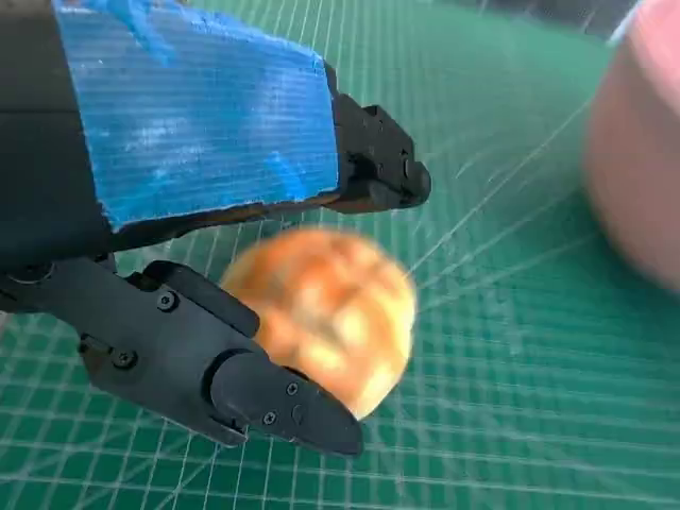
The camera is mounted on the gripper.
Q: the surface at [121, 153] or the surface at [498, 37] nearer to camera
A: The surface at [121, 153].
Q: The surface at [102, 292] is how far from the camera in cm?
A: 7.1 cm.
Q: Where in the image can you see the bowl?
A: [643, 138]
Q: Where in the image do you see the bun, and how far from the camera (in cm)?
A: [328, 312], 12.5 cm
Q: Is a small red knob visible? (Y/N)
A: N.
